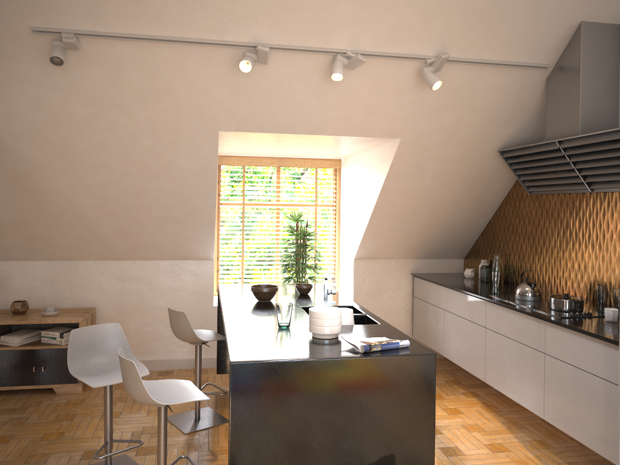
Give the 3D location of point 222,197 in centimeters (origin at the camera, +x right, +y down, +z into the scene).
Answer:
(-97, -13, 596)

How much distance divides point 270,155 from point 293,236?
3.17ft

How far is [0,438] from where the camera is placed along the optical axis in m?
3.70

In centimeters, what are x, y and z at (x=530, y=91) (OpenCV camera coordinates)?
(168, -91, 410)

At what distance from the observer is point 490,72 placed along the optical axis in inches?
154

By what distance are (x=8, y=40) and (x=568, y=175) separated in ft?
12.9

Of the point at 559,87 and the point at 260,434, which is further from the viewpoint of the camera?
the point at 559,87

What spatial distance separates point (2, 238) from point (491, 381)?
14.2 ft

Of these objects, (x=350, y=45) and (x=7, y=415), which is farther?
(x=7, y=415)

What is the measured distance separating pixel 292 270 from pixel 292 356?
120 inches

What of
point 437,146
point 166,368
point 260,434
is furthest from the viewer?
point 166,368

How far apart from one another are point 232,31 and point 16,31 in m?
1.31

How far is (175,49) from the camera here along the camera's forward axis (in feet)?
11.4

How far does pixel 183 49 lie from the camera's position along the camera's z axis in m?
3.49

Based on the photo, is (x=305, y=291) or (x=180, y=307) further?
(x=180, y=307)

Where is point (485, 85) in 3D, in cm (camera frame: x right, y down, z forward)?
(131, -93, 400)

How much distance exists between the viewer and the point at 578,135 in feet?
11.8

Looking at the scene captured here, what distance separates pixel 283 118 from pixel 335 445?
7.79 feet

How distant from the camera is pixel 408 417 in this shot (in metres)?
2.59

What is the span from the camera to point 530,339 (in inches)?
145

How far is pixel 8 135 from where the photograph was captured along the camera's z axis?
388 cm

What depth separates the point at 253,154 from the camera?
5.80 meters

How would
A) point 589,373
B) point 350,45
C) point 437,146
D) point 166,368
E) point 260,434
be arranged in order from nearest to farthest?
point 260,434 < point 589,373 < point 350,45 < point 437,146 < point 166,368
